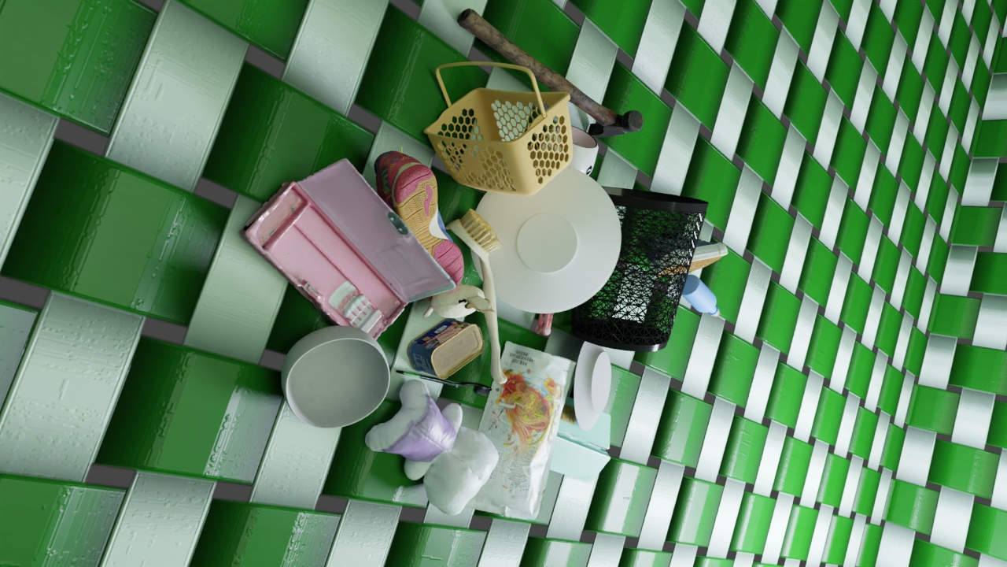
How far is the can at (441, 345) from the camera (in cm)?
104.8
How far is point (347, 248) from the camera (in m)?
0.877
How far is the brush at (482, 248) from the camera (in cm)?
107.2
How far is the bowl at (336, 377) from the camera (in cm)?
91.6
